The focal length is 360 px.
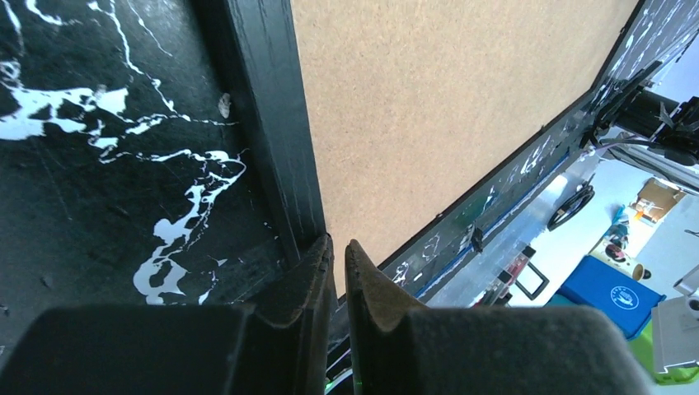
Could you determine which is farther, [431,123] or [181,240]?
[431,123]

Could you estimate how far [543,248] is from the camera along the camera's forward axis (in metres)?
2.494

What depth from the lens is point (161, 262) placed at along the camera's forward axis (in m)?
0.117

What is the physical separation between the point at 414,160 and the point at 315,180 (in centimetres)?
6.9

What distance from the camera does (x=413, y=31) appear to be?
0.123 m

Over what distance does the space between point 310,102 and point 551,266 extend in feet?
9.114

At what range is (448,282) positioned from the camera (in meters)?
0.474

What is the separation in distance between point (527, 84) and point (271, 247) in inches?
7.53

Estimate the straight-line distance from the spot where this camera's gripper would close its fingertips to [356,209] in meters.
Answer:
0.024

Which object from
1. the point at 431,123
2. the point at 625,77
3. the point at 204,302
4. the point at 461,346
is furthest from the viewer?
the point at 625,77

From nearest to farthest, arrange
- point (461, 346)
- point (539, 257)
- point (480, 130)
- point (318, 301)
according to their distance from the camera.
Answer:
point (461, 346) → point (318, 301) → point (480, 130) → point (539, 257)

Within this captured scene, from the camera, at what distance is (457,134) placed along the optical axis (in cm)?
19.7

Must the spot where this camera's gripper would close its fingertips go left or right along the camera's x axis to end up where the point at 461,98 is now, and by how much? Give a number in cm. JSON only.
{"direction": "right", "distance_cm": 6.0}

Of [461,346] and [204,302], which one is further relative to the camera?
[204,302]

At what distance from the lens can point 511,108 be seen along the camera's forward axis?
0.753 ft

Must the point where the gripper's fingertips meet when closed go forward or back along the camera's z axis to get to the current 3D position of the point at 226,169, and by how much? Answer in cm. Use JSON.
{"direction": "back", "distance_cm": 3.6}

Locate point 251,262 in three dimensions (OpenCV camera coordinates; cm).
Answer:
(-3.9, 2.6, 15.2)

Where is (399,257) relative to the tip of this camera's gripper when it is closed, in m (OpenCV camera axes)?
(0.040, 0.021, 0.090)

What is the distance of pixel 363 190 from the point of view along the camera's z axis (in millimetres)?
161

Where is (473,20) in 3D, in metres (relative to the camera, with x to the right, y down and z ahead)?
(0.053, -0.073, 0.143)

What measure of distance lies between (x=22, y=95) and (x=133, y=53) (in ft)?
0.072

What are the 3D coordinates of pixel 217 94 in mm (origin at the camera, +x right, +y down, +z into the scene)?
(-34, -29, 95)

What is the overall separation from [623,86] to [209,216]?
2.044 ft

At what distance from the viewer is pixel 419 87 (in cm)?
14.5

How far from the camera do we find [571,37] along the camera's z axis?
0.231 metres

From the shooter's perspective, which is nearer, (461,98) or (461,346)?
(461,346)

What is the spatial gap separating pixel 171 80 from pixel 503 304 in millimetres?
1196
